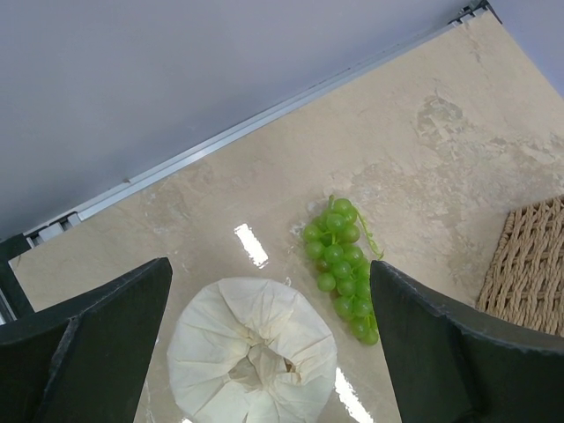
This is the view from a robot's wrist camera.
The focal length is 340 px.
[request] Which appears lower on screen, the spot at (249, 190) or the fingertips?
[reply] The fingertips.
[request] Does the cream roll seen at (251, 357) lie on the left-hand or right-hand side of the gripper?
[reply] Left.
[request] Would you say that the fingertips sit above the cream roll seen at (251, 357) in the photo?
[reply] Yes.
